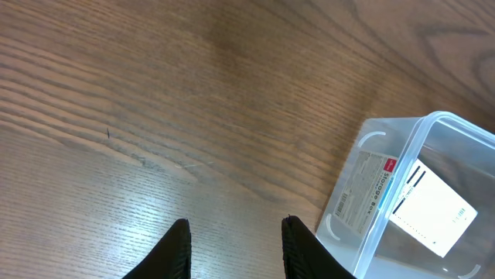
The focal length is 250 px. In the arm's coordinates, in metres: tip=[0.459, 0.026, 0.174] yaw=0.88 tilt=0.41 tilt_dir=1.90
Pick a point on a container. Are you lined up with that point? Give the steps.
Container: at (444, 144)
Going straight down, the gripper lands at: (210, 153)
Offset right in the image ~ 0.307 m
Offset up in the image ~ 0.004 m
Image right, in the arm's axes = (cos(yaw), sin(yaw)) = (cos(0.88), sin(0.88)) = (0.637, 0.771)
Image up, in the arm's axes = (-sin(yaw), cos(yaw)) = (-0.771, 0.637)
Move = offset right * image right + offset up * image up = 0.307 * (0.637, 0.771) + 0.004 * (-0.771, 0.637) = (0.192, 0.239) m
Goal = tip + move = (0.459, 0.026) + (0.192, 0.239) = (0.651, 0.265) m
Distance to move = sqrt(0.192**2 + 0.239**2) = 0.307 m
Lined up (within 0.02 m)? 0.307 >= 0.02, so no
